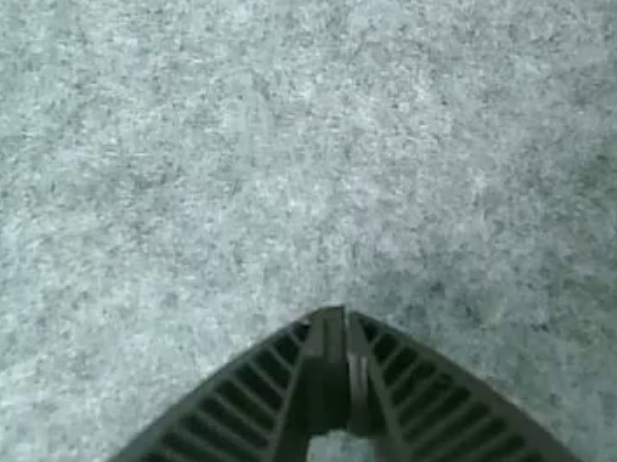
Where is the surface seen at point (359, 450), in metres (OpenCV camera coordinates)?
(0.010, 0.042, 0.152)

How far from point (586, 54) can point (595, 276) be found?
4.9 centimetres

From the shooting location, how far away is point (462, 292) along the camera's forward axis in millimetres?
157

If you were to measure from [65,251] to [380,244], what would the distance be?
64 mm

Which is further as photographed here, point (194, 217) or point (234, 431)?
point (194, 217)

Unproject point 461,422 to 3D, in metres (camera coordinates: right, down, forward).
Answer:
(0.019, 0.024, 0.099)

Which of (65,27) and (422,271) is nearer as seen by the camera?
(422,271)

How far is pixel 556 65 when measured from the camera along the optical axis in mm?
167

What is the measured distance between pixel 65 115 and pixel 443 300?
0.090 metres

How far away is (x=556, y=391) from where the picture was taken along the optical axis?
15.1cm

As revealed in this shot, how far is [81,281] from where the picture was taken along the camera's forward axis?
0.166m

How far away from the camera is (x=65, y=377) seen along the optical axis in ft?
0.529

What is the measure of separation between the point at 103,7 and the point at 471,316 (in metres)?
0.106

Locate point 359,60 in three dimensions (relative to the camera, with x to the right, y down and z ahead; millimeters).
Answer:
(11, -38, 172)

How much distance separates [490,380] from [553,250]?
30 millimetres

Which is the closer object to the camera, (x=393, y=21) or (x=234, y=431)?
(x=234, y=431)

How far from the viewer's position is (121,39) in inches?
7.03

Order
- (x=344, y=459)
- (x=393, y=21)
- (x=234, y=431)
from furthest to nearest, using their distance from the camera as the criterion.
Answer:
(x=393, y=21) → (x=344, y=459) → (x=234, y=431)

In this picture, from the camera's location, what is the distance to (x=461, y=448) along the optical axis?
94 mm

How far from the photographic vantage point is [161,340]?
16.1cm

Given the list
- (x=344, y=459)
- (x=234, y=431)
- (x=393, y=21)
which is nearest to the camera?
(x=234, y=431)

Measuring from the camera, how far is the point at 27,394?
0.161 meters
